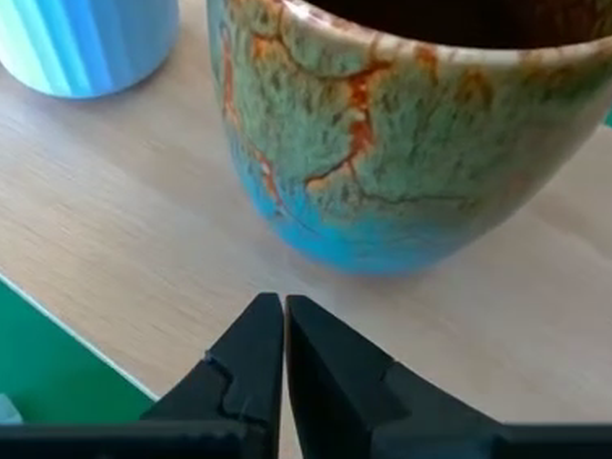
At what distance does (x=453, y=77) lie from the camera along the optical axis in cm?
8.9

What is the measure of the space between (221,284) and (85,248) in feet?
0.179

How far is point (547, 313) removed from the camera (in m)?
0.196

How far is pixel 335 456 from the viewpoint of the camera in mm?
71

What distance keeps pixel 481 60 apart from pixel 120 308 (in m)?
0.143

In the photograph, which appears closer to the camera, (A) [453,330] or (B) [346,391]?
(B) [346,391]

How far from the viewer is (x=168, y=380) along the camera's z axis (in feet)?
0.557

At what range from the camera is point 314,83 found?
0.322ft

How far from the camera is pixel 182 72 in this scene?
0.238 m

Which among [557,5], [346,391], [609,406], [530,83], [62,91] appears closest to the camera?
[346,391]

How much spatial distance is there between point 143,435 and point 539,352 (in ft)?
0.592

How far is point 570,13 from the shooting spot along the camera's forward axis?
0.140 metres

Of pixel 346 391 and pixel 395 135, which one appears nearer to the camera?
pixel 346 391

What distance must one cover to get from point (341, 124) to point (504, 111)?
28 millimetres

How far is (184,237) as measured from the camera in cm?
19.7

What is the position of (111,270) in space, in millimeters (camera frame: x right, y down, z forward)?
(-72, 15, 188)

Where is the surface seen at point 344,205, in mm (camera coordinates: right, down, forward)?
(9, -6, 126)

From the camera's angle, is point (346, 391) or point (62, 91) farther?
point (62, 91)

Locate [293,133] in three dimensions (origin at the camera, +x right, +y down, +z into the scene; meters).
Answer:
(-0.003, -0.020, 0.113)

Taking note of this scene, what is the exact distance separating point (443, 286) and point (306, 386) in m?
0.123

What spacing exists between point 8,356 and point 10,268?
0.175 metres

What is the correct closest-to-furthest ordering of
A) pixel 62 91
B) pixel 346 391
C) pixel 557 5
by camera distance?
pixel 346 391, pixel 557 5, pixel 62 91

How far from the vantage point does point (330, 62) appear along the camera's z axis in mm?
92
